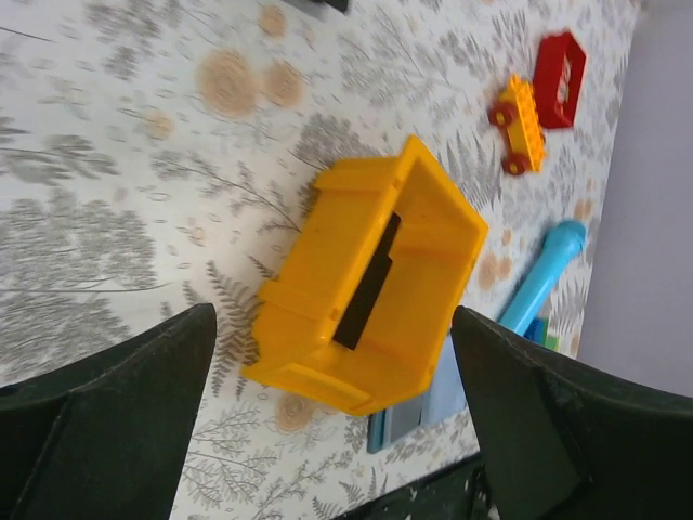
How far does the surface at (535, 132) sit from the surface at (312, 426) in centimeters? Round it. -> Just about 39 cm.
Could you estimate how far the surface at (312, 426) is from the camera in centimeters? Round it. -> Looks like 35 cm.
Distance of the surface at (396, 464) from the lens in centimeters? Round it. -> 44 cm from the camera.
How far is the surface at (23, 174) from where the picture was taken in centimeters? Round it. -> The surface at (23, 174) sits about 20 cm away.
